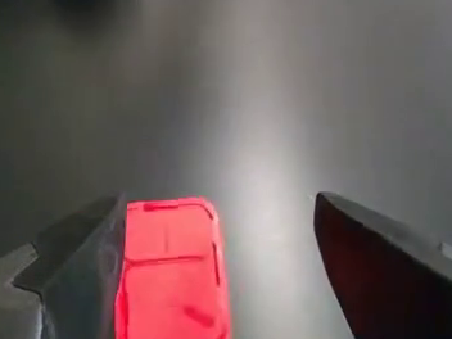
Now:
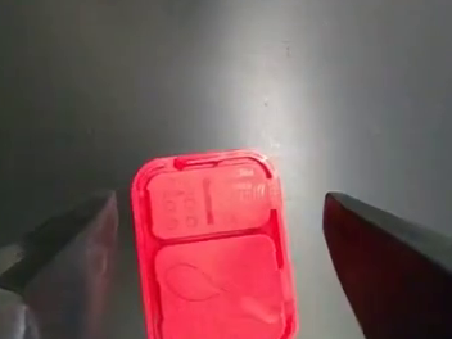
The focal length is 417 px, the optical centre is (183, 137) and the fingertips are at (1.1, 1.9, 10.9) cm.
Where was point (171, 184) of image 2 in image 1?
[141, 221]
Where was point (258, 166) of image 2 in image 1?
[204, 211]
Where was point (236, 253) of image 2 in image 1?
[186, 274]
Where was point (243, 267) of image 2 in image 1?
[190, 285]
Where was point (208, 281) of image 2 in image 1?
[165, 295]
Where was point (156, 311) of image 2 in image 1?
[123, 317]
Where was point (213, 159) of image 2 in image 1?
[171, 204]
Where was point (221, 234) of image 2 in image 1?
[175, 259]
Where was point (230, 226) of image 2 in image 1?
[182, 254]
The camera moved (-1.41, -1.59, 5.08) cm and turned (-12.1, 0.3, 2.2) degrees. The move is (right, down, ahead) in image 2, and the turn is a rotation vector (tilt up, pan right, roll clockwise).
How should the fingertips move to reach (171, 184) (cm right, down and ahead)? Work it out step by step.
Match in image 1: (141, 221)
Lens distortion: small
With the camera's turn undone = (141, 221) rotated by (12.1, -0.3, -2.2) degrees = (141, 133)
Parallax in y = 133 - 184 = -51 px
Pixels from centre = 133 - 137 = -4 px
Depth = (focal length * move down - pixels from centre * move ahead) / parallax = (417 * (-1.59) - (-4) * 5.08) / (-51) = (-663.03 - (-20.32)) / (-51) = -642.71 / (-51) = 12.6 cm
Right of the camera = (x - centre x) * depth / focal length = (171 - 183) * 12.6 / 417 = -0.4 cm
Down from the camera = (y - centre y) * depth / focal length = (184 - 137) * 12.6 / 417 = 1.4 cm
From the fingertips = (right, down, depth) - fingertips = (-0.4, 1.4, 12.6) - (1.1, 1.9, 10.9) = (-1.5, -0.5, 1.7) cm
Would closing now pinch that exact spot? no
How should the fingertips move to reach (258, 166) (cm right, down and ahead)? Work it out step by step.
Match in image 1: (204, 211)
Lens distortion: small
With the camera's turn undone = (204, 211) rotated by (12.1, -0.3, -2.2) degrees = (203, 121)
Parallax in x = 203 - 258 = -55 px
Pixels from centre = 203 - 183 = 20 px
Depth = (focal length * move right - pixels from centre * move ahead) / parallax = (417 * (-1.41) - 20 * 5.08) / (-55) = (-587.97 - 101.6) / (-55) = -689.57 / (-55) = 12.5 cm
Right of the camera = (x - centre x) * depth / focal length = (258 - 183) * 12.5 / 417 = 2.2 cm
Down from the camera = (y - centre y) * depth / focal length = (166 - 137) * 12.5 / 417 = 0.9 cm
From the fingertips = (right, down, depth) - fingertips = (2.2, 0.9, 12.5) - (1.1, 1.9, 10.9) = (1.1, -1.0, 1.6) cm
Would closing now pinch that exact spot? no
